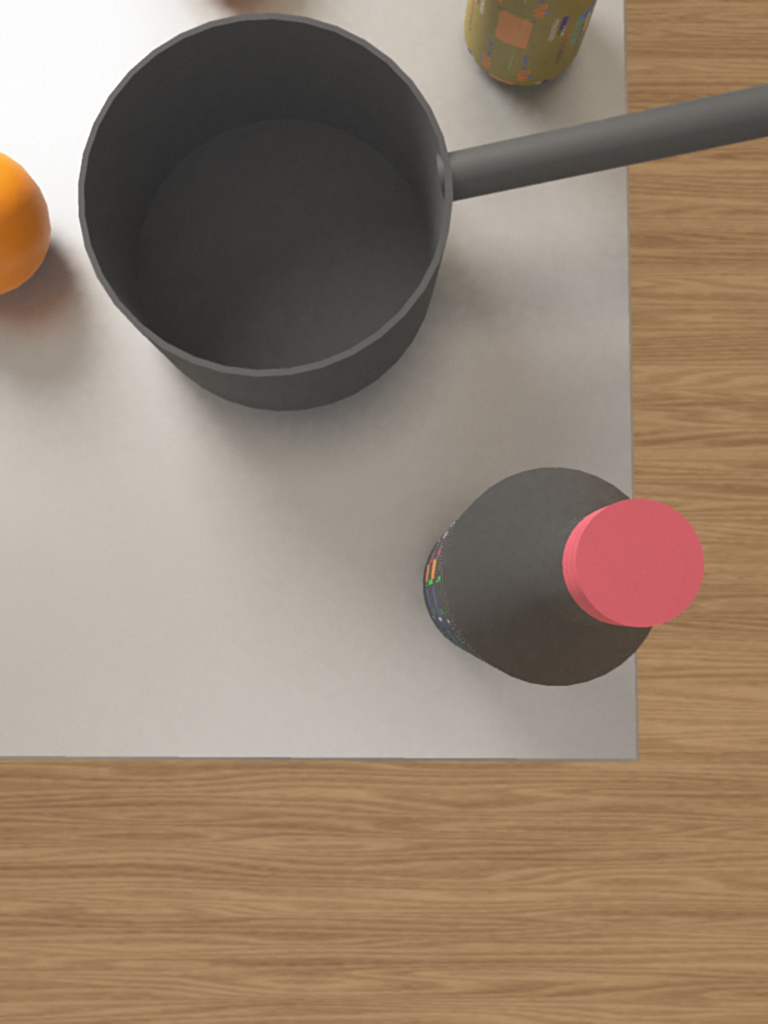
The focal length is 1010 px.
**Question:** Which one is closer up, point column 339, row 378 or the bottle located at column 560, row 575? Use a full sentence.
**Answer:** Between point column 339, row 378 and the bottle located at column 560, row 575, the lens is nearest to the bottle located at column 560, row 575.

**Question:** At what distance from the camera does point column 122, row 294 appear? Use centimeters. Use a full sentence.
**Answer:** The distance between the lens and point column 122, row 294 is 48 cm.

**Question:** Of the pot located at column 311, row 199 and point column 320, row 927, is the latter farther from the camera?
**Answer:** yes

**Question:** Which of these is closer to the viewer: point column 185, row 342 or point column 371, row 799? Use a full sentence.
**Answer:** Between point column 185, row 342 and point column 371, row 799, the one that comes first in depth is point column 185, row 342.

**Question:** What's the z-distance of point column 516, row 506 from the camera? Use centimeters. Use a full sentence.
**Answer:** In this image, the depth of point column 516, row 506 is roughly 33 cm.

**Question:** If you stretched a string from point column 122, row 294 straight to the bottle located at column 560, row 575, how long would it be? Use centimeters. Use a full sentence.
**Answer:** The Euclidean distance from point column 122, row 294 to the bottle located at column 560, row 575 measures 31 cm.

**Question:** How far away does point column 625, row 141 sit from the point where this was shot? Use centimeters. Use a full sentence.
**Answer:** The image puts point column 625, row 141 at a depth of 44 cm.

